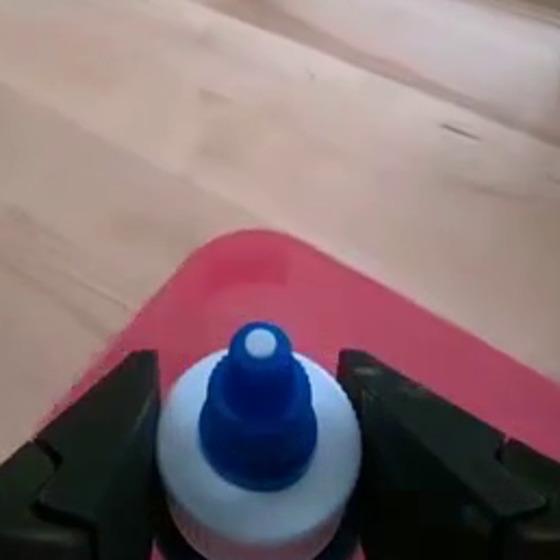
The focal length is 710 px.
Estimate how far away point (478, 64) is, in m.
0.289
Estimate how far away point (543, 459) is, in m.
0.070
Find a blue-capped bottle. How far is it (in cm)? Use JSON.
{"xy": [259, 426], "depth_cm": 7.8}
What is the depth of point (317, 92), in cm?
28.8
